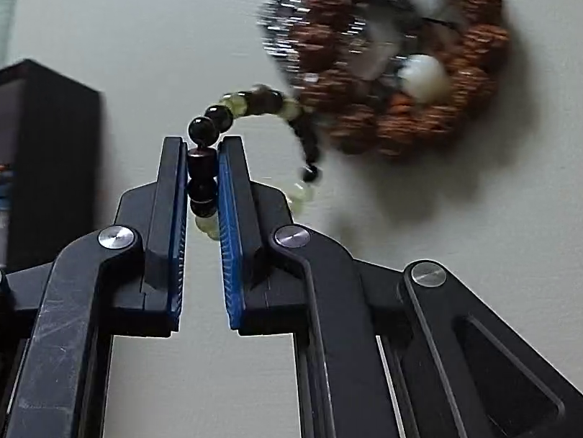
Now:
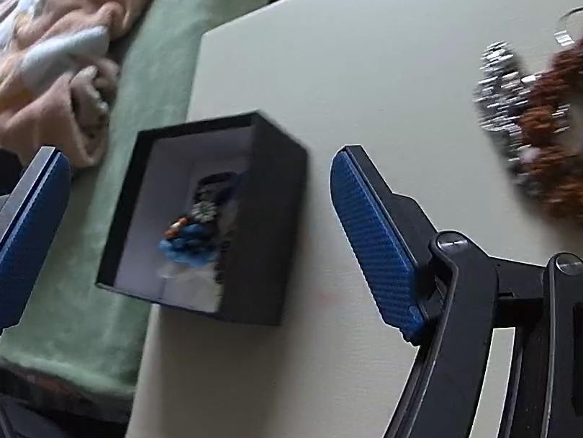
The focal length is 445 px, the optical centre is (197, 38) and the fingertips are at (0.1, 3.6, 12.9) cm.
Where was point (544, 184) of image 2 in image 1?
[329, 114]
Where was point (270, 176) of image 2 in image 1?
[50, 124]
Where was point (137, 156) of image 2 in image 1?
out of view
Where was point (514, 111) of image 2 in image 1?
[291, 33]
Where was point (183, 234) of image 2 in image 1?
out of view
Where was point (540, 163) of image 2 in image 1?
[317, 91]
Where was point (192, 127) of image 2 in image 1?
out of view
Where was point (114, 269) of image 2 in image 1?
out of view
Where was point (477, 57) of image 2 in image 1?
out of view
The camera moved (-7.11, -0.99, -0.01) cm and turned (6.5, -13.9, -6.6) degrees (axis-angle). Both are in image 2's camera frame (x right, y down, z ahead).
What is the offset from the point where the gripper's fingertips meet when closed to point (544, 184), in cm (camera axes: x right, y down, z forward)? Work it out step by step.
Match in image 1: (329, 114)
Lens distortion: too large to triangulate
Estimated depth ≈ 14.6 cm
Right of the camera ≈ 15.6 cm
Down from the camera ≈ 6.5 cm
From the fingertips = (right, down, depth) − fingertips = (15.6, 6.5, 14.6) − (0.1, 3.6, 12.9) = (15.5, 2.9, 1.7) cm
Between the fingers? no
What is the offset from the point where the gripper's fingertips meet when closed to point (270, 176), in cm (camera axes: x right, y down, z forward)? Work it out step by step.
Match in image 1: (50, 124)
Lens distortion: too large to triangulate
Estimated depth ≈ 23.8 cm
Right of the camera ≈ 4.1 cm
Down from the camera ≈ 7.7 cm
From the fingertips = (right, down, depth) − fingertips = (4.1, 7.7, 23.8) − (0.1, 3.6, 12.9) = (4.0, 4.1, 10.9) cm
Between the fingers? no
